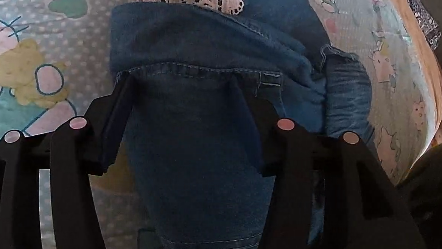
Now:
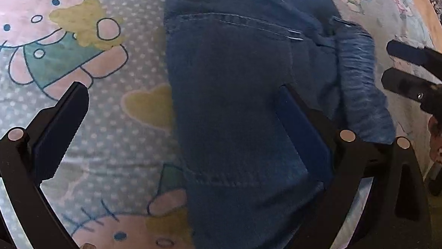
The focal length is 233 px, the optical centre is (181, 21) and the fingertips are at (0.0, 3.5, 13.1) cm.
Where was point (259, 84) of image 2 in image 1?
[233, 144]
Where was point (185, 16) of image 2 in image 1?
[134, 69]
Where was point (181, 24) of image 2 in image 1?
[130, 78]
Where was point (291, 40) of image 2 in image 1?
[268, 87]
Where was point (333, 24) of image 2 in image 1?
[324, 56]
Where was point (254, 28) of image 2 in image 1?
[219, 79]
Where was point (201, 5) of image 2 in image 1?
[150, 57]
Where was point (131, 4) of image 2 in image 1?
[73, 43]
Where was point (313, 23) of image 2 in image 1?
[299, 60]
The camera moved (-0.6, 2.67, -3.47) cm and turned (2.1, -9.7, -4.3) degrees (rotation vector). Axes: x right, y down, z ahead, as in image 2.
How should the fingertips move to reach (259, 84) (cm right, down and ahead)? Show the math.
Match in image 1: (233, 144)
Lens distortion: too large to triangulate
Estimated depth ~ 12.0 cm
Right of the camera ~ 4.3 cm
Down from the camera ~ 3.5 cm
From the fingertips = (right, down, depth) - fingertips = (4.3, 3.5, 12.0) - (0.0, 3.5, 13.1) = (4.3, 0.0, -1.1) cm
Between the fingers? maybe
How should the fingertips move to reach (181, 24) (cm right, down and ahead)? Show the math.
Match in image 1: (130, 78)
Lens distortion: small
Corrected for the turn = (130, 78) rotated by (-2.1, 9.7, 4.3) degrees = (166, 83)
Disparity in y = 83 - 24 = 59 px
Pixels from centre = 83 - 21 = 62 px
Depth = (focal length * move down - pixels from centre * move ahead) / disparity = (233 * 2.67 - 62 * (-3.47)) / 59 = (622.11 - (-215.14)) / 59 = 837.25 / 59 = 14.2 cm
Right of the camera = (x - centre x) * depth / focal length = (181 - 181) * 14.2 / 233 = 0.0 cm
Down from the camera = (y - centre y) * depth / focal length = (24 - 21) * 14.2 / 233 = 0.2 cm
From the fingertips = (right, down, depth) - fingertips = (0.0, 0.2, 14.2) - (0.0, 3.5, 13.1) = (0.0, -3.3, 1.1) cm
Between the fingers? no
